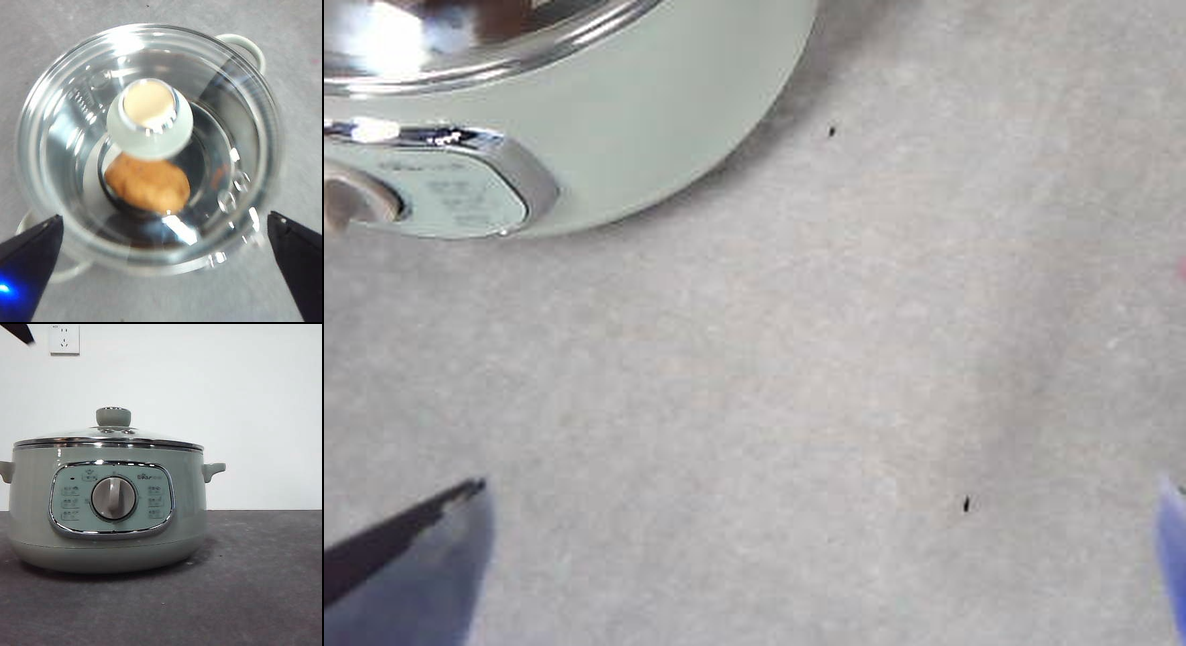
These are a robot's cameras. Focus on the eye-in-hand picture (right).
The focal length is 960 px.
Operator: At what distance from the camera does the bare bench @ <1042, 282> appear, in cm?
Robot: 39.0
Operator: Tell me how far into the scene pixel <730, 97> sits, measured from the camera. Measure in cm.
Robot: 35.3
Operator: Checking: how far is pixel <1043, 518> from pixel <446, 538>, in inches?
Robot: 12.1
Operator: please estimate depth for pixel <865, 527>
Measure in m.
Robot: 0.370
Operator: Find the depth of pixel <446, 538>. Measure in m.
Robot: 0.100
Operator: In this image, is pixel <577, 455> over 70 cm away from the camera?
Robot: nope
